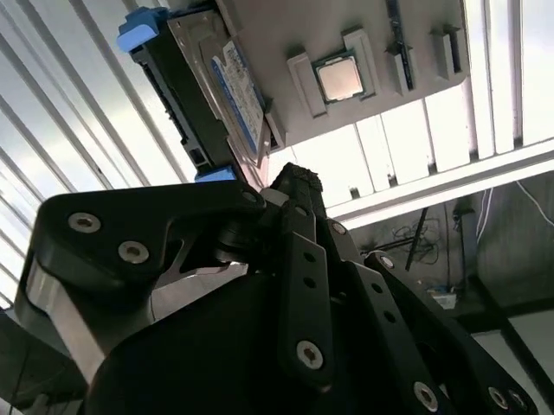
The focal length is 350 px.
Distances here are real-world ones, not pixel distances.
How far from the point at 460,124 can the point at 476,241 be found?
1273 mm

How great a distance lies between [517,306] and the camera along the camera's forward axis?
1626 mm

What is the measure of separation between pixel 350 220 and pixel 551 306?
1.810 meters

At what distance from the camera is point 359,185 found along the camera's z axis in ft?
1.163

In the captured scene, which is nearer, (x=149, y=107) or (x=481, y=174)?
(x=149, y=107)

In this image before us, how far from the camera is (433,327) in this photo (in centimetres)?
9.8

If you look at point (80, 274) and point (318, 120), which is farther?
point (318, 120)

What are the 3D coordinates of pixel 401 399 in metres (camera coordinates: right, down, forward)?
(0.023, 0.036, 0.062)

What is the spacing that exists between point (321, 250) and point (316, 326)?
0.105 ft

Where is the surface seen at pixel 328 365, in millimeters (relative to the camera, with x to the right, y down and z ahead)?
(10, 30, 64)

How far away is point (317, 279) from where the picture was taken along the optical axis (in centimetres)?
8.7

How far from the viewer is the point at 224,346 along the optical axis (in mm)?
66

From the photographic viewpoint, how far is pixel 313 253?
0.317 feet

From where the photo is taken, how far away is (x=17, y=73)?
303mm

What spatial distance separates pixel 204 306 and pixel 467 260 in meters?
1.627

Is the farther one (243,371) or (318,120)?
(318,120)

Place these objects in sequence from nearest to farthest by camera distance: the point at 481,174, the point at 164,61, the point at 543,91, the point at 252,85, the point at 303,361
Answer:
the point at 303,361 → the point at 164,61 → the point at 252,85 → the point at 543,91 → the point at 481,174

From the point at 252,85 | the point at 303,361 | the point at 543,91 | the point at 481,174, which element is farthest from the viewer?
the point at 481,174

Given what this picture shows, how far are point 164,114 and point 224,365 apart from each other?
11.73 inches

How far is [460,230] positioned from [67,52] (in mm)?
1441

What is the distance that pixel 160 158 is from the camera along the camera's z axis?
0.345 m

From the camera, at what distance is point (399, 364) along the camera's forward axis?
0.229 feet

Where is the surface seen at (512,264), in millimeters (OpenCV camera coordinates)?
(1026, 253, 1473)
